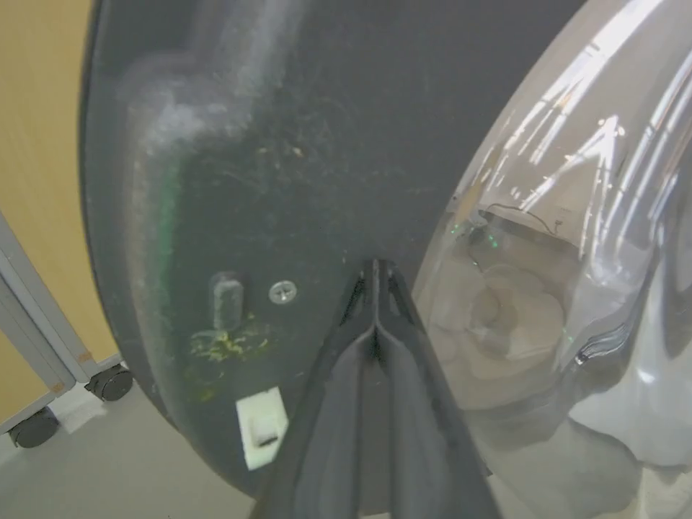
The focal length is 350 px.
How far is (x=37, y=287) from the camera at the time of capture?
1.808 feet

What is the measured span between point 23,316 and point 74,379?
6.34 inches

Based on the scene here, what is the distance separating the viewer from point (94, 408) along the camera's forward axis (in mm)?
705

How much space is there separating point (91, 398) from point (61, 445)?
0.087 metres

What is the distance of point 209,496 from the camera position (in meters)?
0.549

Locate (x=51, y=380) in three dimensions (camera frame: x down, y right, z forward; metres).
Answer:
(0.208, -0.502, 0.633)

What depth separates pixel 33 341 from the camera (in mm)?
587

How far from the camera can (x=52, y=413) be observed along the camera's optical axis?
680 mm

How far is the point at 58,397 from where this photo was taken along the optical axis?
656 millimetres

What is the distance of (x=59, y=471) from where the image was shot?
61.6 cm

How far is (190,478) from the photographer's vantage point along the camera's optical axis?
57.4 cm

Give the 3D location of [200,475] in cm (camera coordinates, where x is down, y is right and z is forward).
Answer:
(34.3, -23.0, 57.9)

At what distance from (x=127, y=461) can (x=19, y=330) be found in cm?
27.0

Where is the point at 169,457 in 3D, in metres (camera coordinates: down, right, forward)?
(0.329, -0.293, 0.610)

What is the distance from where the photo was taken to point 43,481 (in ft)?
1.969

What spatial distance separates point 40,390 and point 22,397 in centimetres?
2.6
